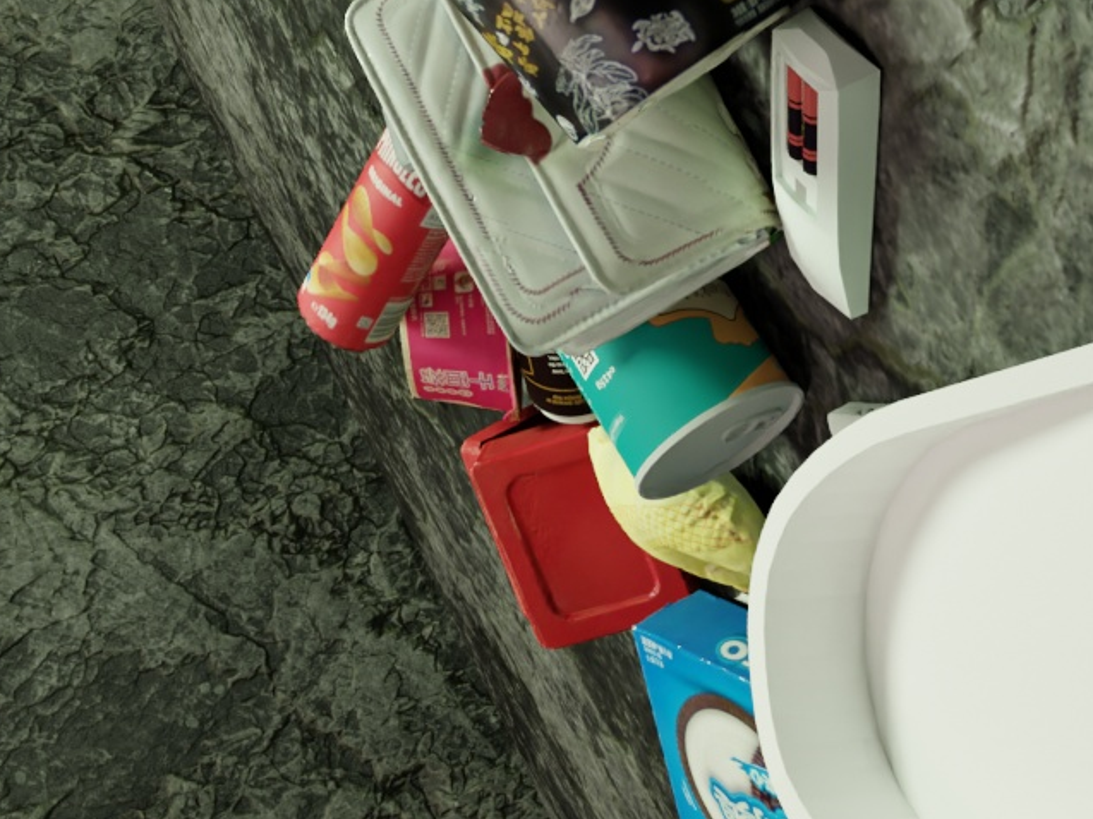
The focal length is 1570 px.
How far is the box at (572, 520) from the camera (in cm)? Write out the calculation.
Opposite edges: (498, 421), (624, 631)
Real size parallel to the image plane ≈ 17.6 cm
Size in pixels = √((624 − 498)² + (631 − 421)²) = 245 px
Depth = focal length × real size ÷ size in pixels = 1570 × 17.6 ÷ 245 = 112.8 cm
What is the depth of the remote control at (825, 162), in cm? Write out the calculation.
Opposite edges: (825, 21), (825, 299)
Real size parallel to the image plane ≈ 11.6 cm
Size in pixels = 299 − 21 = 278 px
Depth = focal length × real size ÷ size in pixels = 1570 × 11.6 ÷ 278 = 65.5 cm
